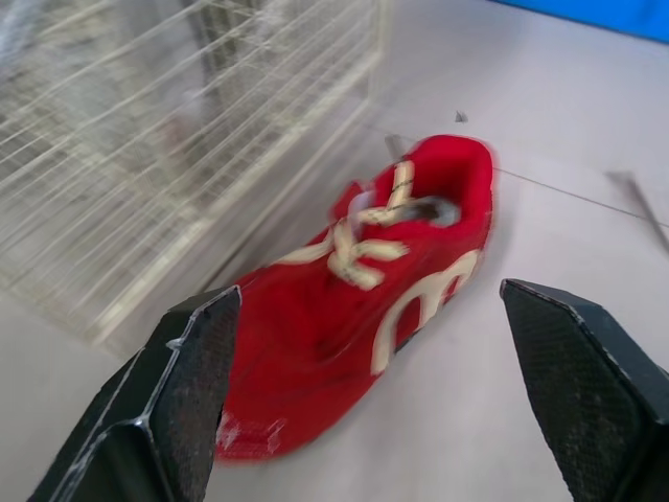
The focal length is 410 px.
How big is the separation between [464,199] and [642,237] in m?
0.103

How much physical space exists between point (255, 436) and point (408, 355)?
0.226ft

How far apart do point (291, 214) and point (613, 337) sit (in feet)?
0.539

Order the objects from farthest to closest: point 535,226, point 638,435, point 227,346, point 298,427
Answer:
point 535,226
point 298,427
point 227,346
point 638,435

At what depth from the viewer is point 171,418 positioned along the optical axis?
0.206 ft

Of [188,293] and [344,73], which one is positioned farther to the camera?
[344,73]

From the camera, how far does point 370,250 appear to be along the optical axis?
0.136 metres

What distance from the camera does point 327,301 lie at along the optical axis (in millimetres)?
140

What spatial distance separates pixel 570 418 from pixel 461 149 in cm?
11.5

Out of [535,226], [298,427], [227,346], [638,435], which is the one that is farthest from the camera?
[535,226]

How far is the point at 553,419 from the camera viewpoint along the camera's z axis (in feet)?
0.258

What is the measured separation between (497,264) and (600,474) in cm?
13.0

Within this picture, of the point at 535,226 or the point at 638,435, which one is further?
the point at 535,226

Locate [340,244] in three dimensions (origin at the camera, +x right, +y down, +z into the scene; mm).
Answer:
(2, -3, 141)

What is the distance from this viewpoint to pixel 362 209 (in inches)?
5.87

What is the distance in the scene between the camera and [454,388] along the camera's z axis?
0.159 metres

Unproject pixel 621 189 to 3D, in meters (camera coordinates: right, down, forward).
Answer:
(0.148, -0.033, 0.208)

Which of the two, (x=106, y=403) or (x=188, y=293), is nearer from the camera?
(x=106, y=403)

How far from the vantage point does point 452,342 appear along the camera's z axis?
170 mm

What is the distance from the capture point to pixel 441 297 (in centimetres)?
16.4

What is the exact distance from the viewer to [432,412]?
15.5 centimetres

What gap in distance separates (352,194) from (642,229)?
0.486 feet

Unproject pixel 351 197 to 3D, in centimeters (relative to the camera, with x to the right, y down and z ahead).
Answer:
(0.6, -2.1, 15.2)
